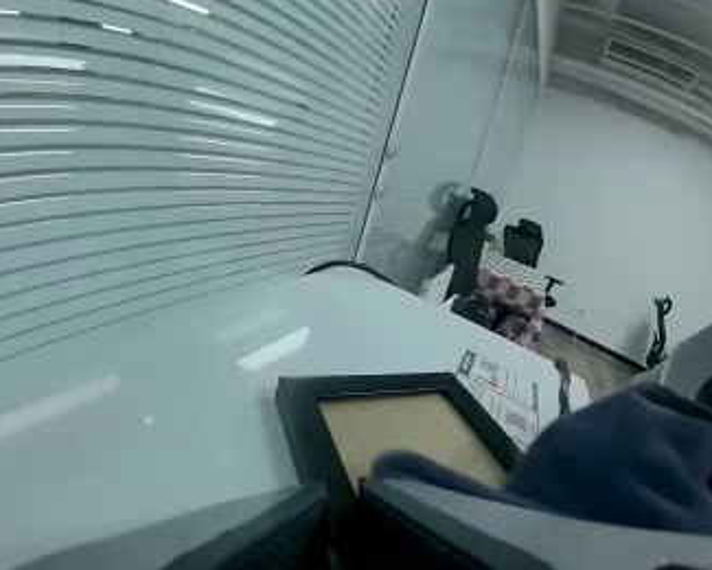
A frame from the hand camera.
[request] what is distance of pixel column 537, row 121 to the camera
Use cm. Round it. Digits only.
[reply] 256
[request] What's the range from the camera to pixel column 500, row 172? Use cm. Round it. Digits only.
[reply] 216
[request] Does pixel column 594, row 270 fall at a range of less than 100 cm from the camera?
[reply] Nope
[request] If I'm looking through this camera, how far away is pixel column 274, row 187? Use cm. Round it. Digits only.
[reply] 52
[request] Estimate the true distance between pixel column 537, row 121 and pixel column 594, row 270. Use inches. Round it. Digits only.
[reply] 54
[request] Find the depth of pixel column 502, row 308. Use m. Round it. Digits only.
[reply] 1.70
